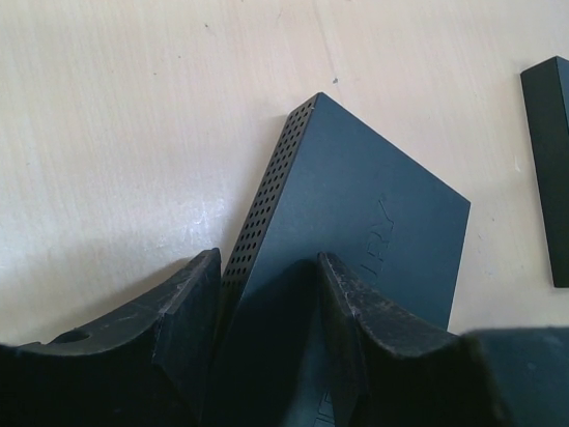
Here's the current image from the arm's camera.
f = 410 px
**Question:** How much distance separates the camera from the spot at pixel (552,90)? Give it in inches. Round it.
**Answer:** Somewhere near 11 in.

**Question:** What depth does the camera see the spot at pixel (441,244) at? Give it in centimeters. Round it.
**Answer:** Maybe 18 cm.

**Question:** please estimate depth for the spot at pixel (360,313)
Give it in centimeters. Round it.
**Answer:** About 9 cm from the camera.

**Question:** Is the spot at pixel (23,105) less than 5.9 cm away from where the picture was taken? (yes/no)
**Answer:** no

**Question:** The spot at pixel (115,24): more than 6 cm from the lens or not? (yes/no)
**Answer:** yes

